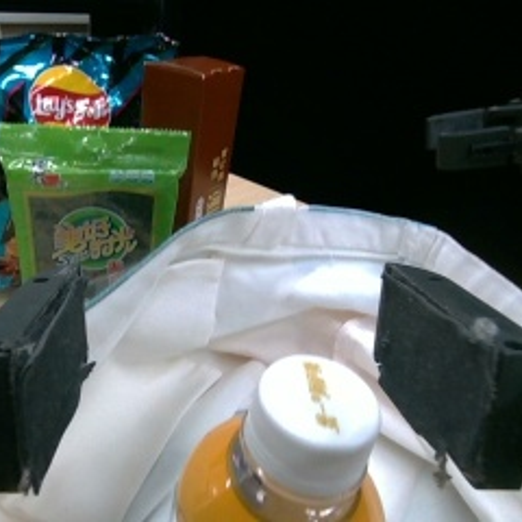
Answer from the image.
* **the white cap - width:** 2.9 centimeters
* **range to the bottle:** 11.1 centimeters
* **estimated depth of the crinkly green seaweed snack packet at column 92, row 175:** 29.1 centimeters
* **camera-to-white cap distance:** 10.7 centimeters
